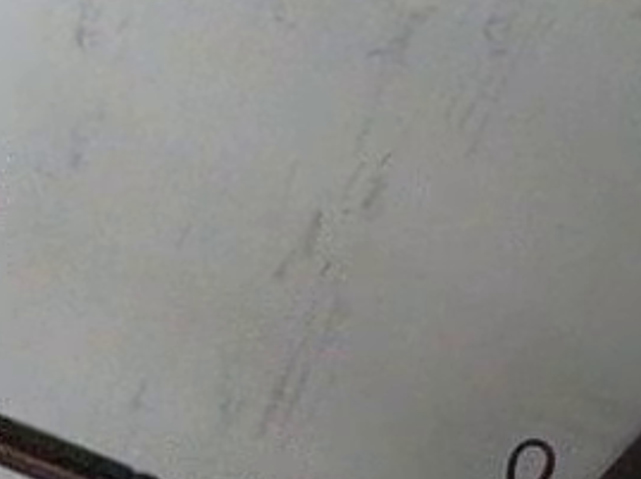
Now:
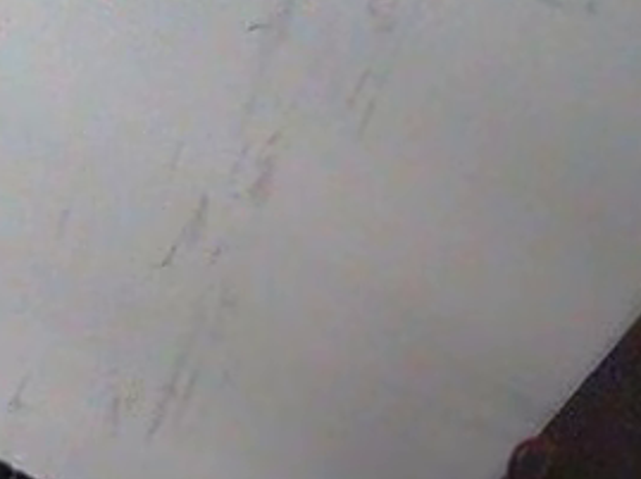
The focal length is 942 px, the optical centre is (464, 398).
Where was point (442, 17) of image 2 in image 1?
[555, 41]
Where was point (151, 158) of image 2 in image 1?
[270, 176]
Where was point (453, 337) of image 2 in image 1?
[554, 346]
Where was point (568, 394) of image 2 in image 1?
out of view
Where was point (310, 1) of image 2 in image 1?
[428, 27]
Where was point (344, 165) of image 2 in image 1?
[454, 182]
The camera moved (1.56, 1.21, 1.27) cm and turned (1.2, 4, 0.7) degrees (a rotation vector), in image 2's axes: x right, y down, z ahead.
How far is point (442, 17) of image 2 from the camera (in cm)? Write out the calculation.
Match in image 1: (555, 41)
Lens distortion: small
With the camera's turn undone = (555, 41) rotated by (-1.2, -4, -0.7) degrees = (484, 64)
Disparity in y = 64 - 17 = 47 px
Pixels from centre = 64 - 398 = -334 px
Depth = (focal length * move down - pixels from centre * move ahead) / disparity = (942 * 1.21 - (-334) * 1.27) / 47 = (1139.82 - (-424.18)) / 47 = 1564 / 47 = 33.3 cm
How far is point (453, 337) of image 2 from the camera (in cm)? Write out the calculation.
Match in image 1: (554, 346)
Lens distortion: small
With the camera's turn undone = (554, 346) rotated by (-1.2, -4, -0.7) degrees = (487, 365)
Disparity in x = 487 - 453 = 34 px
Pixels from centre = 487 - 464 = 23 px
Depth = (focal length * move right - pixels from centre * move ahead) / disparity = (942 * 1.56 - 23 * 1.27) / 34 = (1469.52 - 29.21) / 34 = 1440.31 / 34 = 42.4 cm
